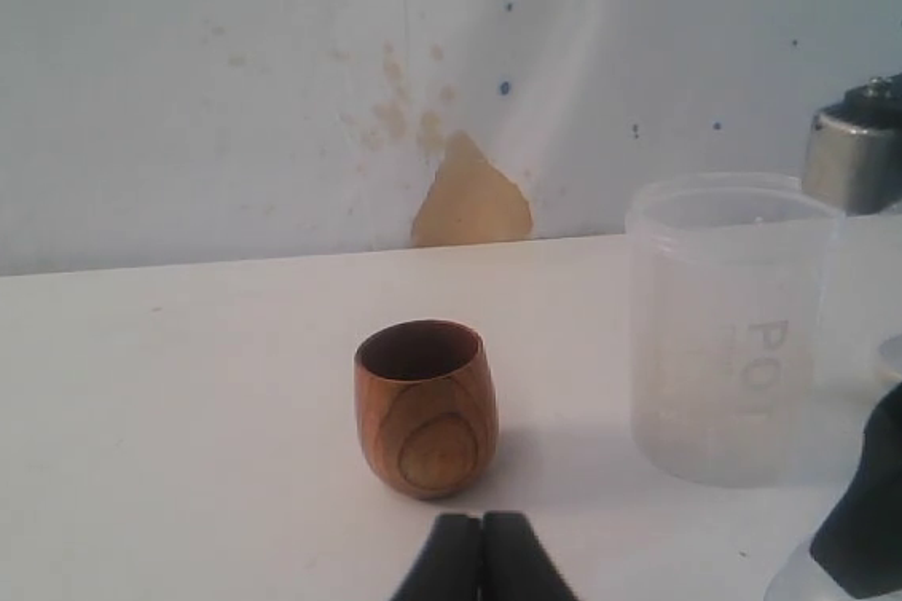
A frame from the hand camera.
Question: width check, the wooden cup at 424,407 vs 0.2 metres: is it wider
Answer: No

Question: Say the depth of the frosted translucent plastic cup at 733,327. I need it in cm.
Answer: 36 centimetres

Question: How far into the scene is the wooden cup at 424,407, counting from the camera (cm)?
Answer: 37 centimetres

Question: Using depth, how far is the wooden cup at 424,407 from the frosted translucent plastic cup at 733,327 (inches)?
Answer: 6 inches

